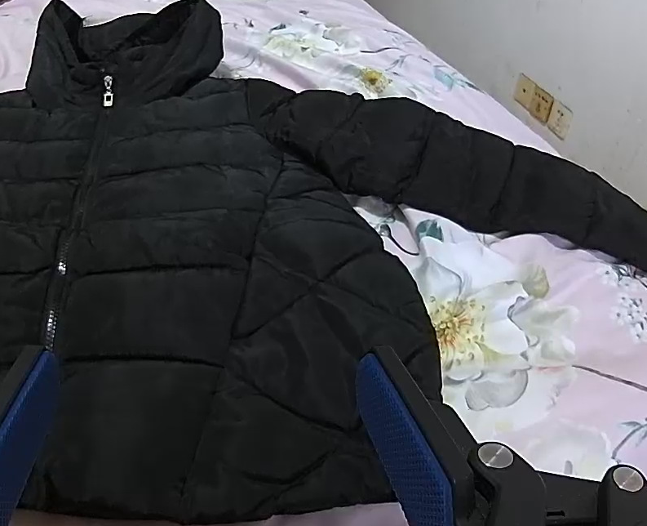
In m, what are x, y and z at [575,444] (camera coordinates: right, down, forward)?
(0.164, 0.113, 0.275)

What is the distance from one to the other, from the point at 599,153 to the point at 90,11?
1.32 metres

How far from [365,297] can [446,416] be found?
25.4 centimetres

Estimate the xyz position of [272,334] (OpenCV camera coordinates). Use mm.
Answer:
(-33, 47, 327)

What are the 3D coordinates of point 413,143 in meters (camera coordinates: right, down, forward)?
(0.096, -0.121, 0.508)

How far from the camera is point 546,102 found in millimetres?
1370

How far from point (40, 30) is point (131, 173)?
373mm

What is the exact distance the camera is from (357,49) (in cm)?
73.5

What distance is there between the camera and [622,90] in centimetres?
108.5

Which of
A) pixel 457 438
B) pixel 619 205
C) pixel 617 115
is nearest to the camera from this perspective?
pixel 457 438

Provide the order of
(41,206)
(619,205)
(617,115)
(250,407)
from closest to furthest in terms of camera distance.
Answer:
(250,407)
(41,206)
(619,205)
(617,115)

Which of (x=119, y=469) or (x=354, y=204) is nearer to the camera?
(x=119, y=469)

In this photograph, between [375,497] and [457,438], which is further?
[375,497]

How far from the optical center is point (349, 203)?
497 millimetres

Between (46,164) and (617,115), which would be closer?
(46,164)

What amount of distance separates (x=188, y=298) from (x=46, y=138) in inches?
12.47

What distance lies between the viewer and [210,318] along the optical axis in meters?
0.33

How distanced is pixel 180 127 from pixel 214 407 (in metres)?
0.36

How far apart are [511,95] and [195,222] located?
1437 mm

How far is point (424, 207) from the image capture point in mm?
469

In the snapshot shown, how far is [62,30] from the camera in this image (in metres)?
0.60

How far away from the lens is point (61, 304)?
1.053ft

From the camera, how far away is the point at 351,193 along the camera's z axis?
49.5 cm
